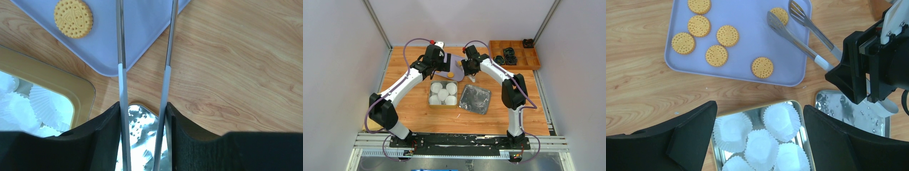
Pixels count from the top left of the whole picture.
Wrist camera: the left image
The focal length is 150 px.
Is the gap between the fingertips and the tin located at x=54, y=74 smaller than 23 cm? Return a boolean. True
